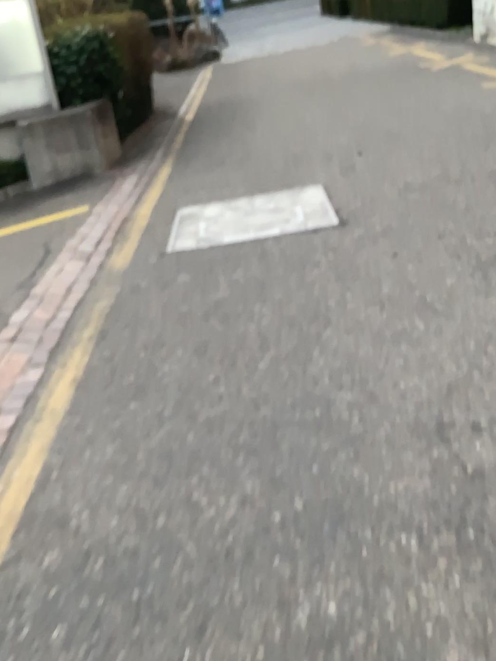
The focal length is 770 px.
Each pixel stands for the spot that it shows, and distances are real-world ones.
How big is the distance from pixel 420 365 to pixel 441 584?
115cm

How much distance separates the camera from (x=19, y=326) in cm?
402

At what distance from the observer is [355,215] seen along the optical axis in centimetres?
479

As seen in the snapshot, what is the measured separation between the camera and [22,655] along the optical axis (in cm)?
191

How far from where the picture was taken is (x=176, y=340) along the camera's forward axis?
356 centimetres

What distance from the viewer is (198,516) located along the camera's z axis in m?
2.32

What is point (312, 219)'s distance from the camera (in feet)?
15.9

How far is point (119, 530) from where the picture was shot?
7.58 ft

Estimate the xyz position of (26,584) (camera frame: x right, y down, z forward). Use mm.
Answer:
(-613, 702, 2154)

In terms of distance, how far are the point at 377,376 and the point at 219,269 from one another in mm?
1637

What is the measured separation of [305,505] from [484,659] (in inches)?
27.5

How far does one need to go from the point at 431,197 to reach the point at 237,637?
3.60m

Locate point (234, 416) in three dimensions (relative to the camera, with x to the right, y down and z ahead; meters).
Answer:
(-0.05, 0.31, 2.83)

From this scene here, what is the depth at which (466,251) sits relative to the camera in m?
3.98

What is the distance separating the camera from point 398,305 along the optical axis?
350 cm

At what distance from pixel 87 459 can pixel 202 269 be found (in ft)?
6.13

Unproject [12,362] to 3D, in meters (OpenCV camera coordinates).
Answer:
(-1.11, 0.15, 3.60)

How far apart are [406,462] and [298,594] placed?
2.00ft
